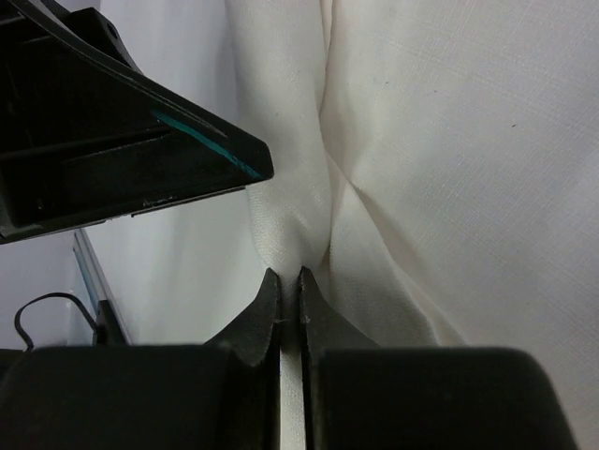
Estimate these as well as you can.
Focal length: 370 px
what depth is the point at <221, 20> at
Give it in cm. About 20.7 centimetres.
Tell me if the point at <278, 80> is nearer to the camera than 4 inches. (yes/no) No.
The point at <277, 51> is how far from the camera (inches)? About 5.3 inches.
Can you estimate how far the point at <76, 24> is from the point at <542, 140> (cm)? About 19.7 centimetres.
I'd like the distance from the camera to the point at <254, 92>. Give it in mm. About 142 millimetres.
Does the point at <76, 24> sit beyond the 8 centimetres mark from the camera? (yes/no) Yes.
